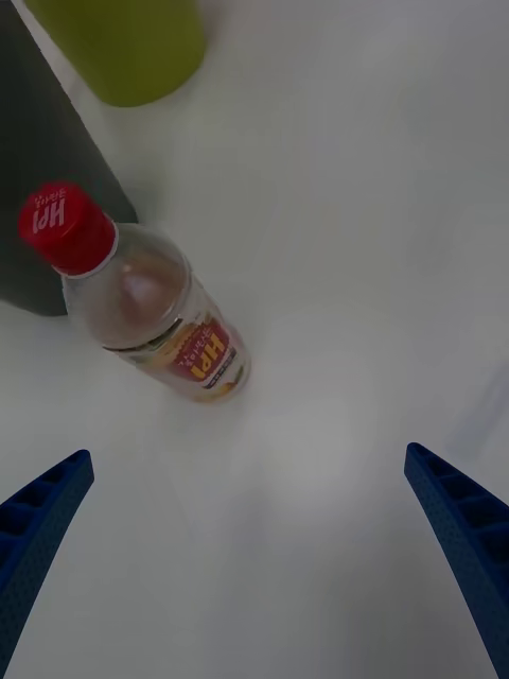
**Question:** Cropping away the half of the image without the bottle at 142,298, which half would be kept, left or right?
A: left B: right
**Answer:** A

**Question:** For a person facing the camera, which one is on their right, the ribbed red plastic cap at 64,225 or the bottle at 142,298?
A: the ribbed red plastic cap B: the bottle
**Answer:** A

